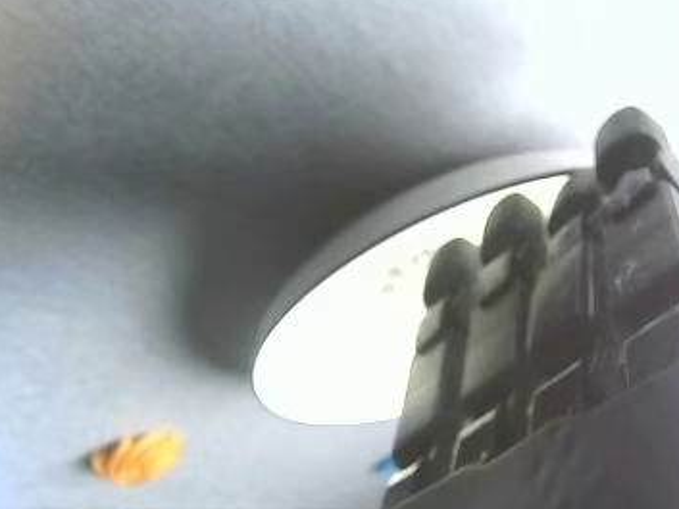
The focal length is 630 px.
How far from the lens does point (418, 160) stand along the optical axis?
0.679 feet

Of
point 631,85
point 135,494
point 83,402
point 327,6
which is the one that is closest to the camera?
point 327,6

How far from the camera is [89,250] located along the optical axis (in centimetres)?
19.8

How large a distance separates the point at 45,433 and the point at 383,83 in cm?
21.3

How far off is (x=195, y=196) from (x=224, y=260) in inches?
1.36

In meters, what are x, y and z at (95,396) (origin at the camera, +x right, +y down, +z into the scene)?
(-0.097, 0.058, 0.273)

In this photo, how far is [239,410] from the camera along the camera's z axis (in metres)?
0.34

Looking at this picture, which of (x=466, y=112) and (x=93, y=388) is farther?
(x=93, y=388)

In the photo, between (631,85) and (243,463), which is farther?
(243,463)

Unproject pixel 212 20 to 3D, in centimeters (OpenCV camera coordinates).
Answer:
(-2.5, -4.8, 14.9)

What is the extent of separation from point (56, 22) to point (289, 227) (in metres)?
0.09

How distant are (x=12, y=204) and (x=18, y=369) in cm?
8.7

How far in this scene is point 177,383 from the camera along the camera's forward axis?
0.942 ft

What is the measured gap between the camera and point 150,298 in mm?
227

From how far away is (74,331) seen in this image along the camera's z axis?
0.23 m

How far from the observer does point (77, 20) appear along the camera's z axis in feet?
0.46

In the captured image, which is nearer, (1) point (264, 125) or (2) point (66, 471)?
(1) point (264, 125)

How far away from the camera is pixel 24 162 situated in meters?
0.17

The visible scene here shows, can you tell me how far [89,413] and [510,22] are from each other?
0.23 meters

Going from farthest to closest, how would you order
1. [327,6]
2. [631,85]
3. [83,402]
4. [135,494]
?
[135,494] > [83,402] > [631,85] > [327,6]

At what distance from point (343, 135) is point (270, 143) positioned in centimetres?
2.1

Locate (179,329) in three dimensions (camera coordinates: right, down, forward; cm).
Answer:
(-5.8, 2.9, 24.9)

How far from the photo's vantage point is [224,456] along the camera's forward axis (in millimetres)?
389
